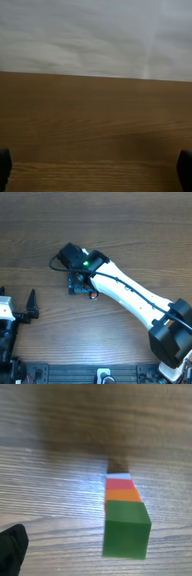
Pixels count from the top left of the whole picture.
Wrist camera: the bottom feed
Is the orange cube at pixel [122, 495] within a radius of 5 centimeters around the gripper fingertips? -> yep
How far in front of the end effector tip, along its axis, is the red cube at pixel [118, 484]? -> 6.3 centimeters
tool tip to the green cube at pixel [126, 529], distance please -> 1.0 centimeters
